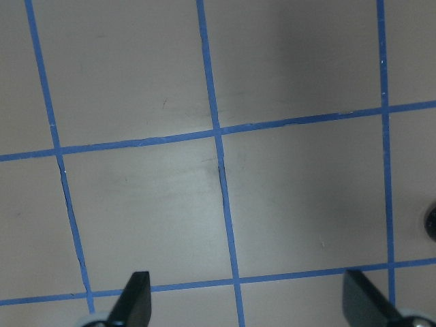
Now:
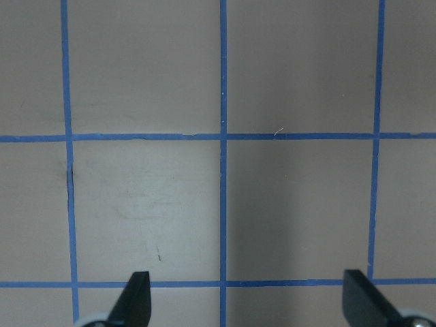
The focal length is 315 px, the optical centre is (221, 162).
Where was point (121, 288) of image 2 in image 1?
[283, 280]
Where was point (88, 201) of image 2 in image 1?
[242, 195]
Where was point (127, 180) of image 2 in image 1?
[282, 170]
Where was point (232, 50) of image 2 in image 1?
[391, 11]
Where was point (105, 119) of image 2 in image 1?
[254, 107]
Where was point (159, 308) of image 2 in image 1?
[324, 296]
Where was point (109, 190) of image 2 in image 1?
[264, 182]
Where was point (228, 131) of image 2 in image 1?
[390, 104]
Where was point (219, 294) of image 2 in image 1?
[386, 277]
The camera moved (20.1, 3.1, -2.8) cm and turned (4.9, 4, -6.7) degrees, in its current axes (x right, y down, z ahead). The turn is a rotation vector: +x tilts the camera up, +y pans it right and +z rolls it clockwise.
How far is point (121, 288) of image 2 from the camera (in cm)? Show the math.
In image 1: (283, 280)
Lens distortion: small
Corrected for the turn = (283, 280) rotated by (-4.9, -4, 6.7) degrees = (246, 316)
Disparity in x = 246 - 121 = 125 px
Pixels from centre = 246 - 221 = 25 px
Depth = (focal length * move right - pixels from centre * move ahead) / disparity = (315 * 20.1 - 25 * (-2.8)) / 125 = (6331.5 - (-70)) / 125 = 6401.5 / 125 = 51.2 cm
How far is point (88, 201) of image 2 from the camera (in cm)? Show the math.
In image 1: (242, 195)
Lens distortion: small
Corrected for the turn = (242, 195) rotated by (-4.9, -4, 6.7) degrees = (215, 223)
Disparity in x = 215 - 88 = 127 px
Pixels from centre = 215 - 221 = -6 px
Depth = (focal length * move right - pixels from centre * move ahead) / disparity = (315 * 20.1 - (-6) * (-2.8)) / 127 = (6331.5 - 16.8) / 127 = 6314.7 / 127 = 49.7 cm
